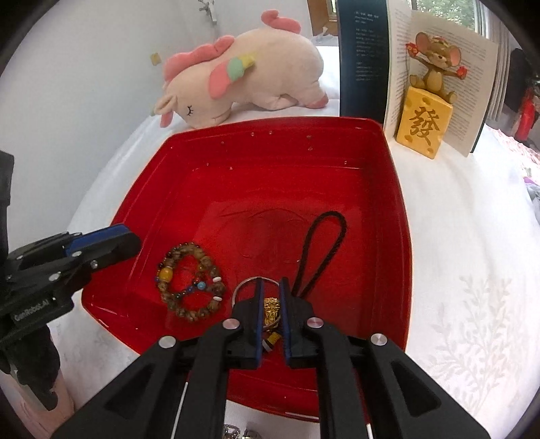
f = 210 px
Q1. For this image, is the camera closer to the spot at pixel (x=135, y=316) or not, when compared with the spot at pixel (x=259, y=59)?
a: No
b: Yes
A1. b

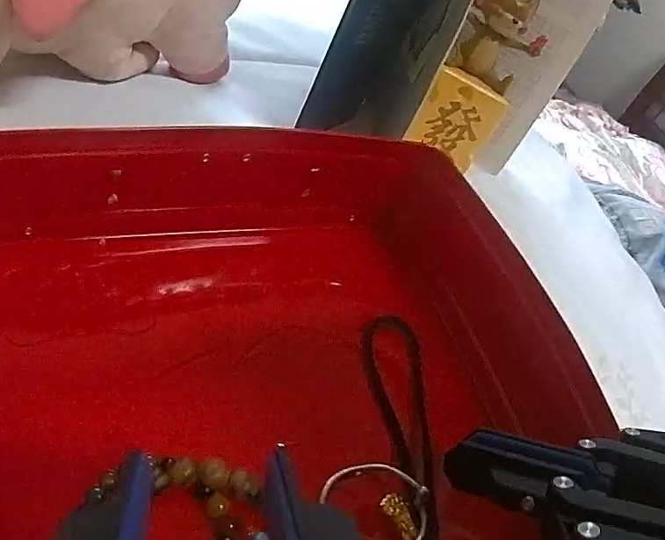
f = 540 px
Q2. For this image, is the camera closer to the spot at pixel (x=408, y=505) or not, when compared with the spot at pixel (x=495, y=342)?
a: Yes
b: No
A2. a

